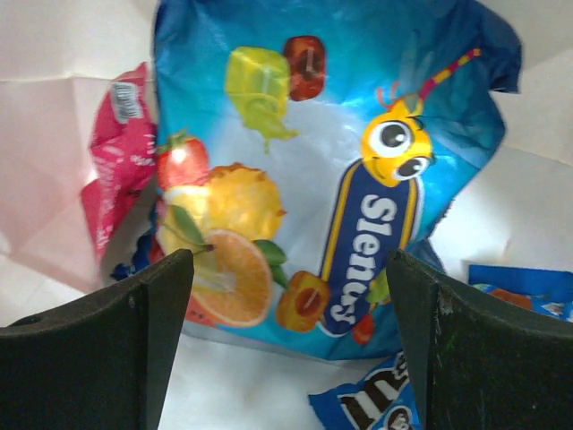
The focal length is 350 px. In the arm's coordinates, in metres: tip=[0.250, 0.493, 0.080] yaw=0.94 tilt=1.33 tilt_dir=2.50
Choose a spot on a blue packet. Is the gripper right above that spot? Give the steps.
Blue packet: pixel (331, 134)
Spot straight below the gripper: (289, 264)
Offset right in the picture ≈ 0.018 m
Offset up in the picture ≈ 0.049 m
Picture right, in the arm's axes = (cos(yaw), sin(yaw)) = (cos(0.94), sin(0.94)) = (0.590, 0.808)
Picture up, in the arm's axes = (-sin(yaw), cos(yaw)) = (-0.808, 0.590)
Move = offset right × picture right + offset up × picture up = 0.018 × (0.590, 0.808) + 0.049 × (-0.808, 0.590) = (-0.029, 0.043) m
Goal = tip + move = (0.250, 0.493) + (-0.029, 0.043) = (0.221, 0.536) m
Length of the move = √((-0.029)² + 0.043²) = 0.052 m
Lined up (within 0.02 m)? 0.052 ≥ 0.02, so no
